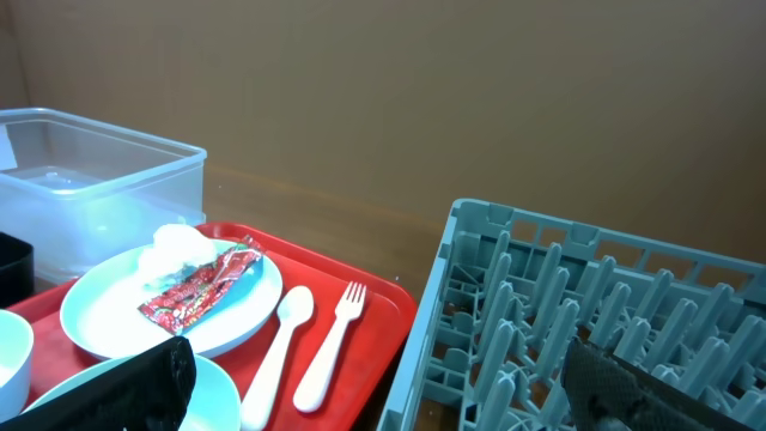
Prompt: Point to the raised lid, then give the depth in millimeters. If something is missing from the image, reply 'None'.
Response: None

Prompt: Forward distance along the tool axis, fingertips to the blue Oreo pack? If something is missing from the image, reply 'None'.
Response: None

